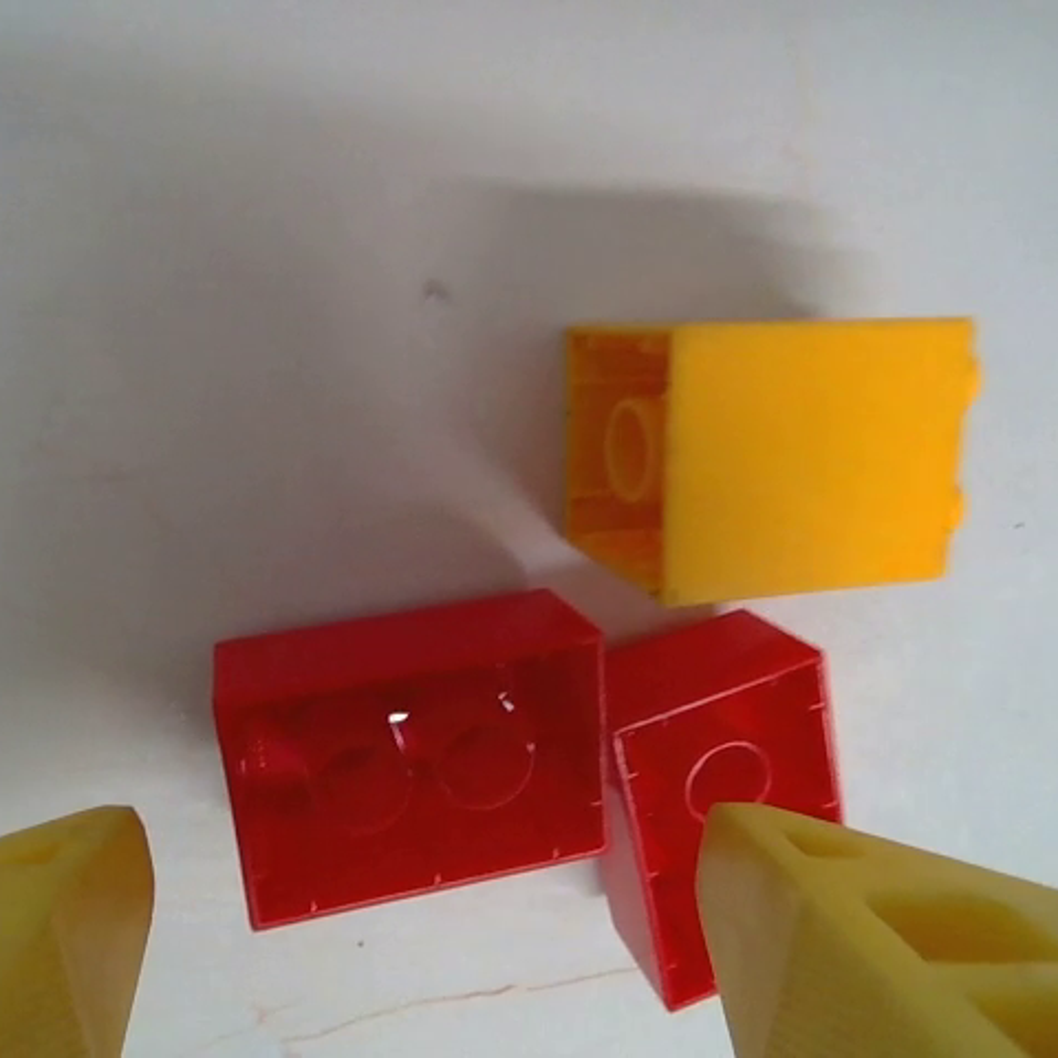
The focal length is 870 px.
The true width of the red lego @ 415,750 is 1.8 inches.
From the lens, the red lego @ 415,750 is about 4.2 inches away.
